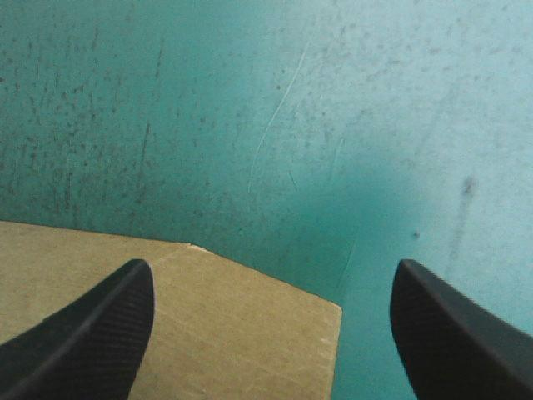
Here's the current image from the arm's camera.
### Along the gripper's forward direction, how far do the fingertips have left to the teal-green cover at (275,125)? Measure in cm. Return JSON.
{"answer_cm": 13.8}

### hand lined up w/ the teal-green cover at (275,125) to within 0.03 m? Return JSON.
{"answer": true}

